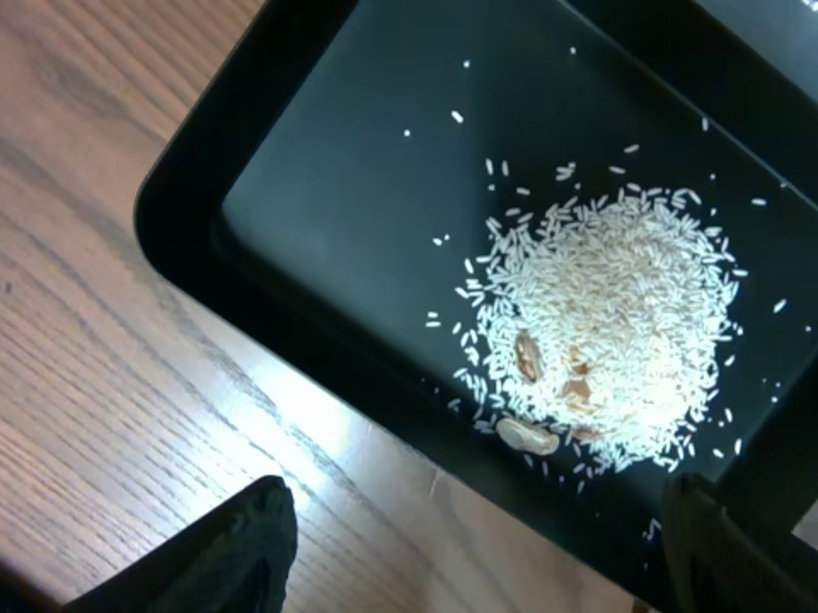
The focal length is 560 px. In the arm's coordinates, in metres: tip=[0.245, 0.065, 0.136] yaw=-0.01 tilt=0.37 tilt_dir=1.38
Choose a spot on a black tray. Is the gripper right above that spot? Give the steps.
Black tray: at (290, 223)
Where the gripper would land: (448, 354)
Error right in the picture ≈ -0.066 m
Error up in the picture ≈ 0.055 m
Picture right, in the arm's axes = (cos(yaw), sin(yaw)) = (cos(-0.01), sin(-0.01)) = (1.000, -0.010)
Picture up, in the arm's axes = (-sin(yaw), cos(yaw)) = (0.010, 1.000)
Move = error right × picture right + error up × picture up = -0.066 × (1.000, -0.010) + 0.055 × (0.010, 1.000) = (-0.065, 0.056) m
Target = tip + move = (0.245, 0.065) + (-0.065, 0.056) = (0.180, 0.121) m
Distance to move = √((-0.065)² + 0.056²) = 0.086 m
Lined up (within 0.02 m)? 0.086 ≥ 0.02, so no
